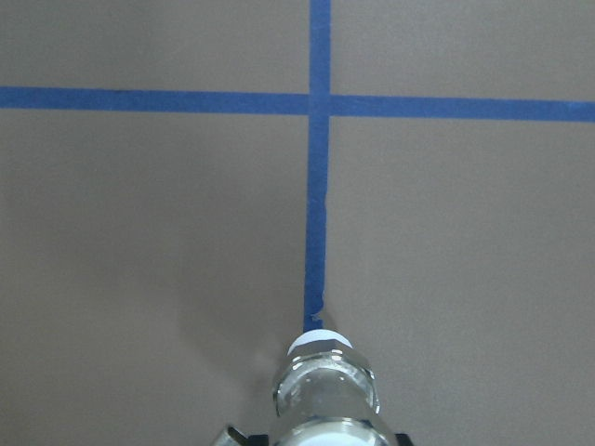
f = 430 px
[request] Q: distance between the surface at (44, 369) and the surface at (158, 203)?
[reply] 10.0 centimeters
[request] What's the depth of the surface at (503, 254) in this frame?
[reply] 21.5 centimeters
[request] camera to the surface at (188, 102) distance pls
[reply] 20.4 centimeters
[request] How far back from the lens is the surface at (44, 369)?
[reply] 21.2 centimeters
[request] Depth to the surface at (99, 283), please.
[reply] 20.9 centimeters
[request] how far away is the surface at (128, 259) from the camera in this shot
[reply] 20.9 centimeters
